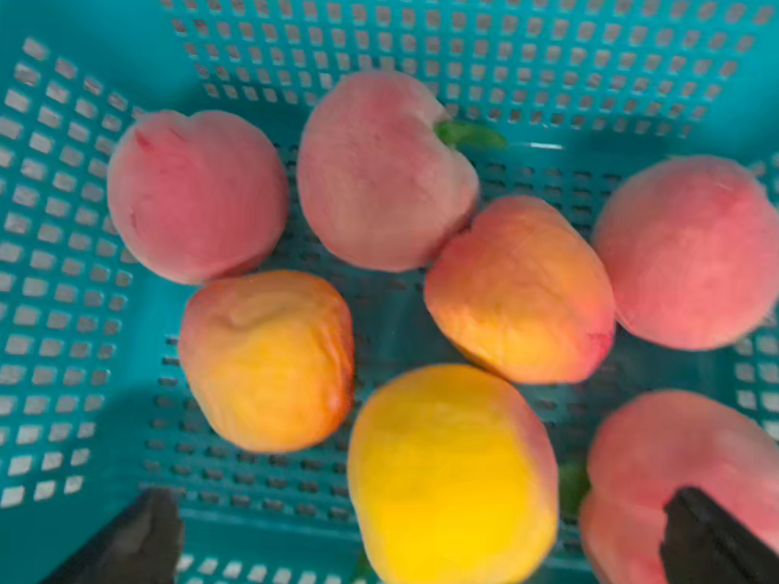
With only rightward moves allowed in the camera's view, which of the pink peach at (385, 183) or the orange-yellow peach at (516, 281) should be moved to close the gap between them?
The pink peach.
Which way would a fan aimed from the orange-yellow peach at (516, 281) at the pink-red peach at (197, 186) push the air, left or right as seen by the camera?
Left.
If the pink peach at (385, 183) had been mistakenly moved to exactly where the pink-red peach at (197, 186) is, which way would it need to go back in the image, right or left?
Right.
